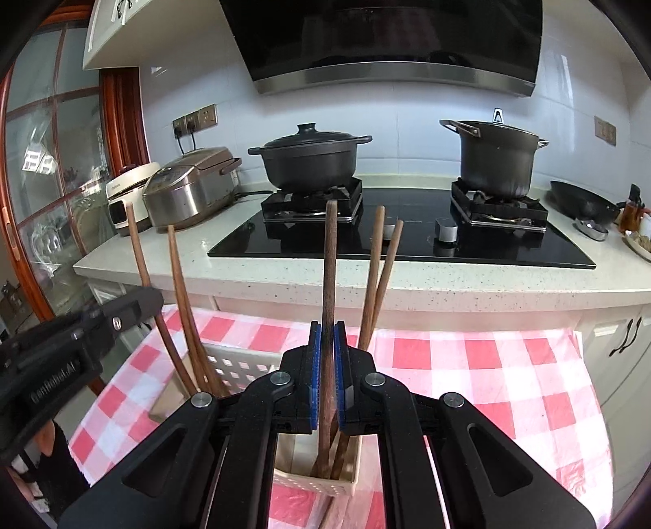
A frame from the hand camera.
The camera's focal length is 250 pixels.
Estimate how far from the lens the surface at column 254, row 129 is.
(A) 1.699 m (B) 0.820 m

B

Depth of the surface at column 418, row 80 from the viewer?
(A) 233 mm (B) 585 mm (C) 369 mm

B

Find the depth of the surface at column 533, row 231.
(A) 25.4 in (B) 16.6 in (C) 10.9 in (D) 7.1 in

B

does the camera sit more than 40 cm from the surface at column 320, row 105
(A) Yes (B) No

A

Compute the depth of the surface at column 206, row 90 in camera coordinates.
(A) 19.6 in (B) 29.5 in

B

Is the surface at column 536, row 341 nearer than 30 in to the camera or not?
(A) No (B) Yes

B

